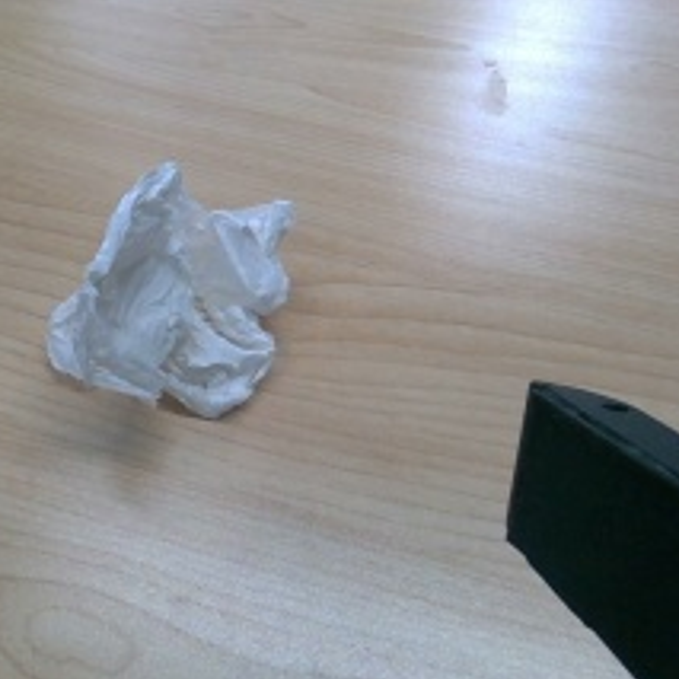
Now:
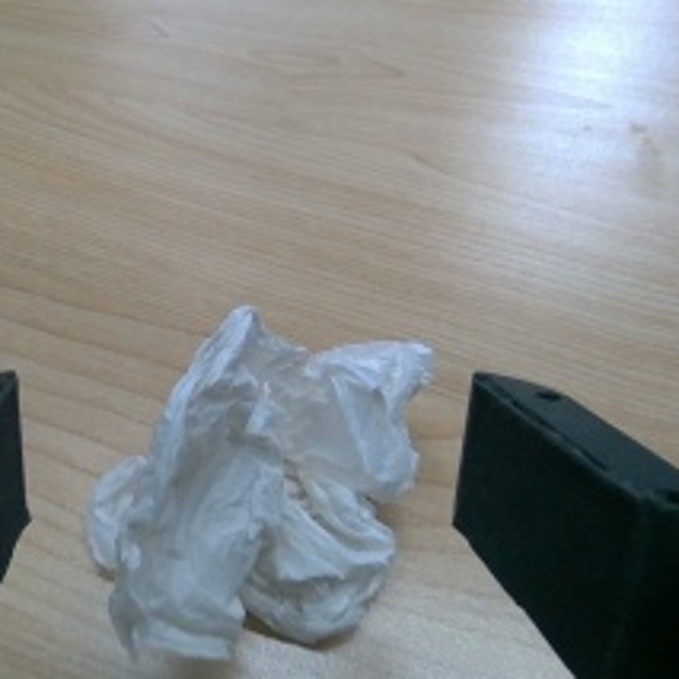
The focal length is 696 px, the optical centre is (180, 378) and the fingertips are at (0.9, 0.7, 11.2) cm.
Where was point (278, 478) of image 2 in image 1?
[188, 295]
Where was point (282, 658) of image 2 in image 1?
[193, 428]
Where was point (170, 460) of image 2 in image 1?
[113, 251]
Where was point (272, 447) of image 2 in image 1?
[184, 270]
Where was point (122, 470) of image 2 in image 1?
[73, 300]
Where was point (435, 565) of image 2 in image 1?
[306, 365]
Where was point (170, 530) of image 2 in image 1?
[114, 305]
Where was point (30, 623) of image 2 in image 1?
[5, 418]
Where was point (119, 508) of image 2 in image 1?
[71, 329]
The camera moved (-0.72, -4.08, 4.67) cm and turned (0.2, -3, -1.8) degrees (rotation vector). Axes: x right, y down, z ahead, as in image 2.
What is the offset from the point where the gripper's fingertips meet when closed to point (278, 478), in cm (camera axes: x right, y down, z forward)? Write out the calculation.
Same point in image 1: (188, 295)
Lens distortion: small
Without the rotation = (188, 295) rotated by (-0.2, 3, 1.8) degrees = (227, 298)
Shift in y = 298 - 478 = -180 px
Pixels from centre = 298 - 378 = -80 px
Depth = (focal length * move down - pixels from centre * move ahead) / shift = (696 * (-4.08) - (-80) * 4.67) / (-180) = (-2839.68 - (-373.6)) / (-180) = -2466.08 / (-180) = 13.7 cm
Right of the camera = (x - centre x) * depth / focal length = (278 - 180) * 13.7 / 696 = 1.9 cm
Down from the camera = (y - centre y) * depth / focal length = (478 - 378) * 13.7 / 696 = 2.0 cm
From the fingertips = (right, down, depth) - fingertips = (1.9, 2.0, 13.7) - (0.9, 0.7, 11.2) = (1.0, 1.3, 2.5) cm
Between the fingers? no
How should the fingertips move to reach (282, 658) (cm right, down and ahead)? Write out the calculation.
Same point in image 1: (193, 428)
Lens distortion: small
Without the rotation = (193, 428) rotated by (-0.2, 3, 1.8) degrees = (228, 432)
Shift in y = 432 - 658 = -226 px
Pixels from centre = 432 - 378 = 54 px
Depth = (focal length * move down - pixels from centre * move ahead) / shift = (696 * (-4.08) - 54 * 4.67) / (-226) = (-2839.68 - 252.18) / (-226) = -3091.86 / (-226) = 13.7 cm
Right of the camera = (x - centre x) * depth / focal length = (282 - 180) * 13.7 / 696 = 2.0 cm
Down from the camera = (y - centre y) * depth / focal length = (658 - 378) * 13.7 / 696 = 5.5 cm
From the fingertips = (right, down, depth) - fingertips = (2.0, 5.5, 13.7) - (0.9, 0.7, 11.2) = (1.1, 4.8, 2.5) cm
Between the fingers? no
